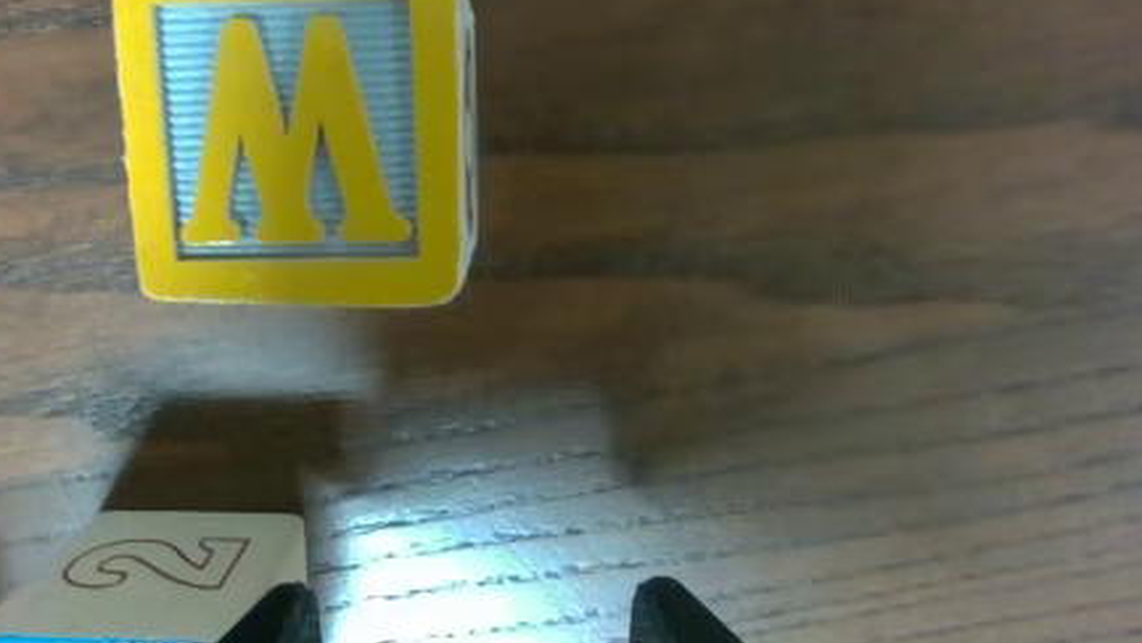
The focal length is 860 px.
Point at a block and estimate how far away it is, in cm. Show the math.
Pixel: (300, 109)
Edge pixels: (124, 136), (473, 130)
Span in the image = √((473 - 124)² + (136 - 130)²) = 349 px
Actual span ≈ 3.1 cm
Depth = focal length · actual span / span in the image = 860 · 3.1 / 349 = 7.6 cm
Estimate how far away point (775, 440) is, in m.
0.111
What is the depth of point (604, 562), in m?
0.116
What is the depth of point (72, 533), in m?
0.119
